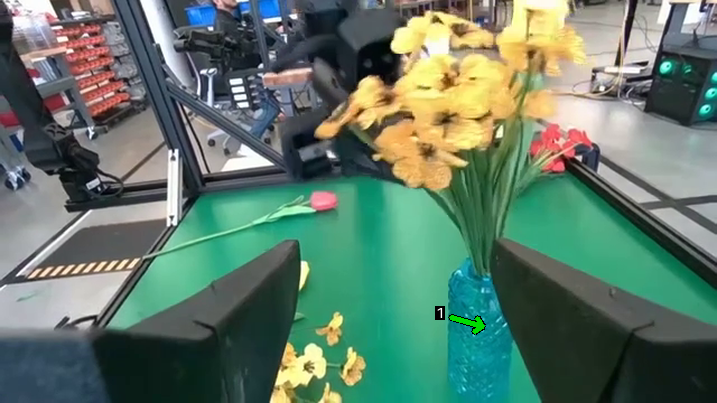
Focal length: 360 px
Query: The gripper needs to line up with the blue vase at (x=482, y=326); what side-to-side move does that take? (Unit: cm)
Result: right 9 centimeters
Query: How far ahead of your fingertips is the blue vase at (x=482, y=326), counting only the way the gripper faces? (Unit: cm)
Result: 13 centimeters
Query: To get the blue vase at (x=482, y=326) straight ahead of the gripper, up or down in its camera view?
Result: down
